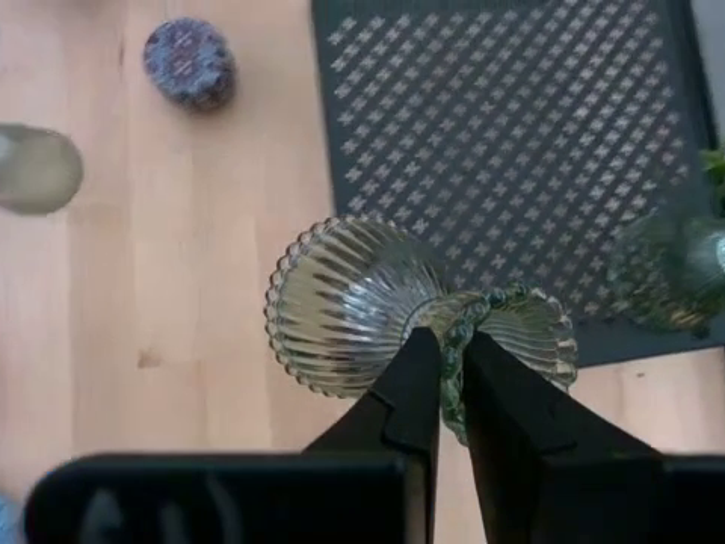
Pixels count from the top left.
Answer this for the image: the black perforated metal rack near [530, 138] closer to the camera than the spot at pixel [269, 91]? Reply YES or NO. YES.
